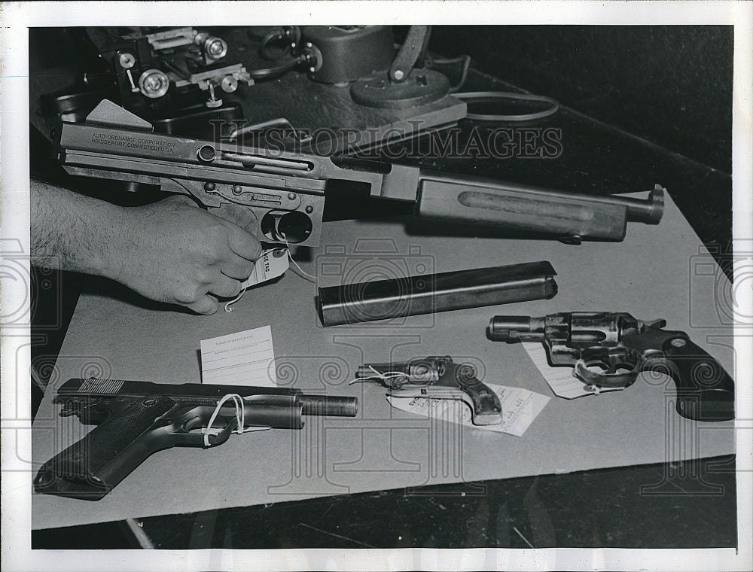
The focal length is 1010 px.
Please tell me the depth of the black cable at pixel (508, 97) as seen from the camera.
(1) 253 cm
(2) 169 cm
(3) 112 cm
3

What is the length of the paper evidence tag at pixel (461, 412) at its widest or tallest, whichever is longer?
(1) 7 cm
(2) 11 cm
2

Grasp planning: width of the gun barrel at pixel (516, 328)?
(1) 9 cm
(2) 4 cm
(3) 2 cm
3

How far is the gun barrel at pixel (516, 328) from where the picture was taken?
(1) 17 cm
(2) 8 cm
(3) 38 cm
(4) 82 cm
4

